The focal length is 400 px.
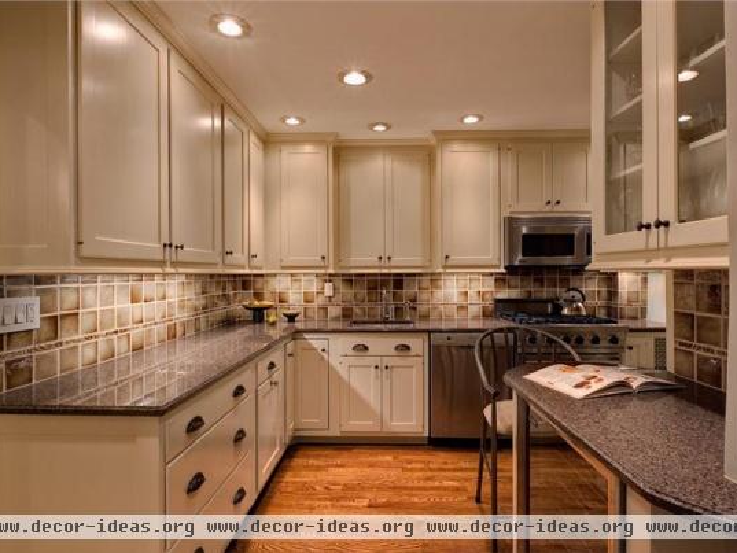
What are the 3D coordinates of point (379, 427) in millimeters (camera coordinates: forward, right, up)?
(2984, 86, -1123)

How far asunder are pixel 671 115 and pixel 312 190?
261 centimetres

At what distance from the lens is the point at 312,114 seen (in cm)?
283

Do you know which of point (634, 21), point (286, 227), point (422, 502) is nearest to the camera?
point (634, 21)

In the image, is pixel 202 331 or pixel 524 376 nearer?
pixel 524 376

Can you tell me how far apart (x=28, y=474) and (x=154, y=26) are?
5.58ft

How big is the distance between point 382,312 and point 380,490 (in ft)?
4.85

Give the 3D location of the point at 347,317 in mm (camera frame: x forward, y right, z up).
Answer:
(3570, -177, -365)

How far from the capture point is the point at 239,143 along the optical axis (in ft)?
8.85

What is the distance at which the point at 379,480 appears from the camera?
8.18 feet

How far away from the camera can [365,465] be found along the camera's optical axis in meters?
2.70

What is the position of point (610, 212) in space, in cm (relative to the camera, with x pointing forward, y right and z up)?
(133, 82, 22)

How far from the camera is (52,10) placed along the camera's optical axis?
1.25 metres

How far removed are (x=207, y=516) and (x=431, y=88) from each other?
7.93 ft

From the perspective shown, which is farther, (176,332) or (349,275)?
(349,275)

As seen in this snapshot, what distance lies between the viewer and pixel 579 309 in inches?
126

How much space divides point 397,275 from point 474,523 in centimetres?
200

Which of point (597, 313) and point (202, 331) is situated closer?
point (202, 331)

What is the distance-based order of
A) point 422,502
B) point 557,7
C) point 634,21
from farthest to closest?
point 422,502 > point 557,7 > point 634,21

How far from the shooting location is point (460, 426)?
2.91 meters

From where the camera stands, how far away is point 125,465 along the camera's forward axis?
4.12 feet

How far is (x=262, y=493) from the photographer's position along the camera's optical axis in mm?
2373

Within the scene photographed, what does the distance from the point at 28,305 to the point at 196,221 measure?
795mm
